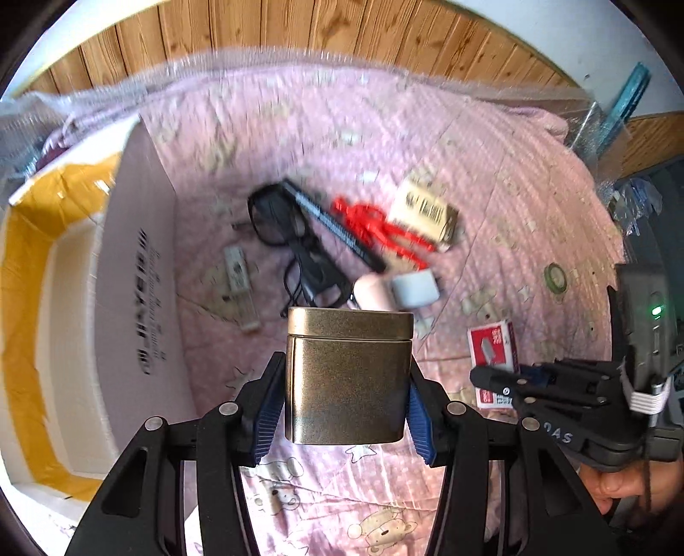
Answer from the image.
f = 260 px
The spot at pixel (198, 340) closer than the spot at pixel (337, 369)? Return a boolean.
false

how far apart the spot at pixel (479, 241) and the spot at pixel (321, 238)
Measure in centimeters.
The spot at pixel (321, 238) lies at a distance from the spot at pixel (479, 241) of about 19.8 centimetres.

From the camera's viewpoint, is the spot at pixel (281, 163) closer in than the spot at pixel (354, 126)? Return a boolean.
true

Say the depth of the spot at pixel (479, 241). Measure in centimeters.
From the lens, the spot at pixel (479, 241) is about 29.6 centimetres away.

Quick one: depth of the spot at pixel (515, 264), in centimeters?
The spot at pixel (515, 264) appears at a camera distance of 29.7 centimetres.

